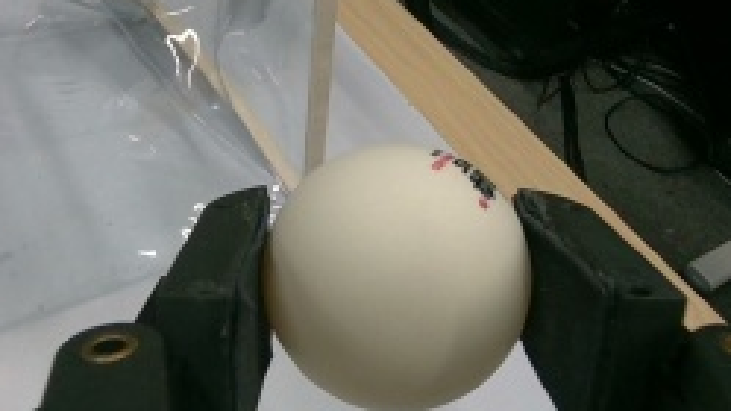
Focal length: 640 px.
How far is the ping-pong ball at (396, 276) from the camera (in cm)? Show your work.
Real size ~ 3.7 cm
Edges: (375, 410), (418, 149)
Size in the image = sqrt((418 - 375)**2 + (410 - 149)**2) = 265 px
Distance = focal length * real size / size in the image = 640 * 3.7 / 265 = 8.9 cm
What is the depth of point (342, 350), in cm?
8.4
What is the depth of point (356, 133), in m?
0.415
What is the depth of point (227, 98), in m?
0.407
